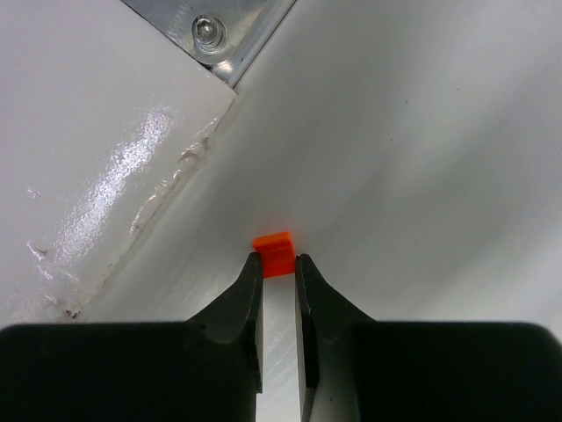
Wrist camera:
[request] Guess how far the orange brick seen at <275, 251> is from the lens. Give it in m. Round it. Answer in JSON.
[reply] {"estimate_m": 0.14}
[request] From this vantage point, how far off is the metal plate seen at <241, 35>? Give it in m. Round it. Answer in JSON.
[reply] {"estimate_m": 0.13}
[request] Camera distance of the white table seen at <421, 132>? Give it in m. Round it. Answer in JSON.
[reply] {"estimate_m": 0.13}
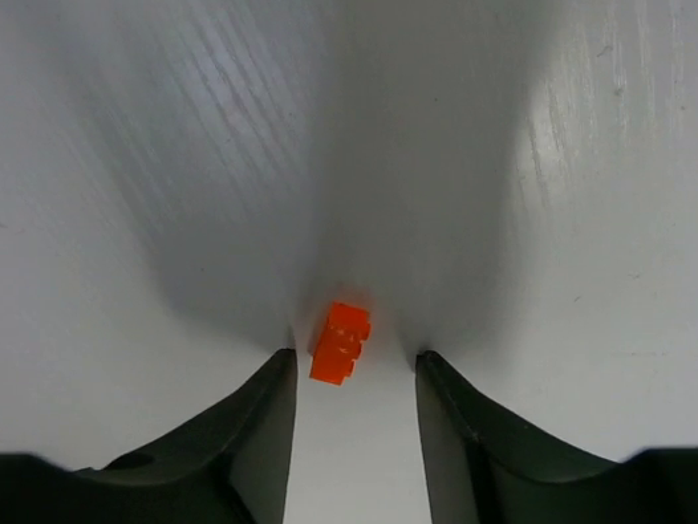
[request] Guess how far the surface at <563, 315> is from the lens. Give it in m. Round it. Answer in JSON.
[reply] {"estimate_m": 0.13}
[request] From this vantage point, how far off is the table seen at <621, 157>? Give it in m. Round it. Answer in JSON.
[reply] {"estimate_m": 0.10}
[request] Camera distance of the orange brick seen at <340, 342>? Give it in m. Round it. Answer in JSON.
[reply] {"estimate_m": 0.14}
